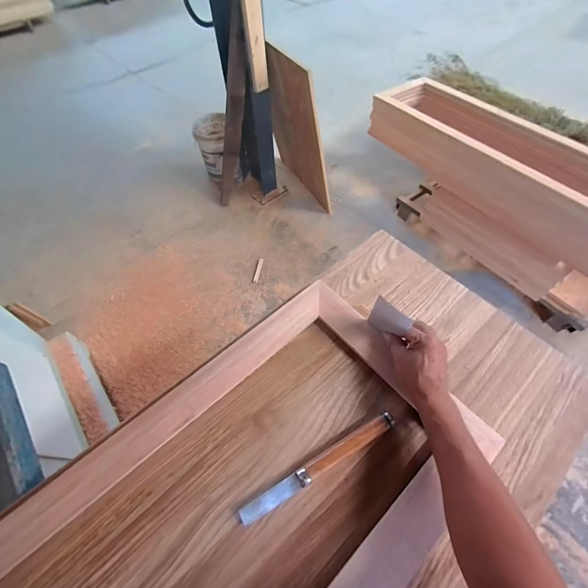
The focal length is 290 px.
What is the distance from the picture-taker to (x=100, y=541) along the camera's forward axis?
38.6 centimetres

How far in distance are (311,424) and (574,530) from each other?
1333mm

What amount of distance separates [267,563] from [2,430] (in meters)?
0.482

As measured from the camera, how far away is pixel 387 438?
0.460 m

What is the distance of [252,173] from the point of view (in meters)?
2.102

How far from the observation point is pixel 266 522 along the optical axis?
1.309 feet

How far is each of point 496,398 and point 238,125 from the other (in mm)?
1705

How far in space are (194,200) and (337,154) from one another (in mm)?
1167

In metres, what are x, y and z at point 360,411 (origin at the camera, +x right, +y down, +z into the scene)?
(0.108, 0.193, 0.483)

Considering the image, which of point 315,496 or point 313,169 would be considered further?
point 313,169

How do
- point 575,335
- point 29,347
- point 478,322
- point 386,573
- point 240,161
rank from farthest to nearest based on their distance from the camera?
1. point 240,161
2. point 575,335
3. point 29,347
4. point 478,322
5. point 386,573

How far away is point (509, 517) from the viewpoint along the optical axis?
0.305 metres

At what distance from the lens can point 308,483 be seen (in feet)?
1.342

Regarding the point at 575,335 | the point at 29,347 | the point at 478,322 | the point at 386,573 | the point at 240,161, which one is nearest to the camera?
the point at 386,573

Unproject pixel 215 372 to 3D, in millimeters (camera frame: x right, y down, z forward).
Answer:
(-136, 134, 494)

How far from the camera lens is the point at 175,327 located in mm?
1504

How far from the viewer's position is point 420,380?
425 mm

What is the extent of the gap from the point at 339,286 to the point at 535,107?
2032 millimetres

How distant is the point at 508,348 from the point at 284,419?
0.421 metres

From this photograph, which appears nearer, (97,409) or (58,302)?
(97,409)

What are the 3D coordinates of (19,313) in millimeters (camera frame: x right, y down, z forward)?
(-1285, 88, 1319)

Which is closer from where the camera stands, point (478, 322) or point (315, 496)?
point (315, 496)

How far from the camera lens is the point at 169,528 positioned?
39.5 cm
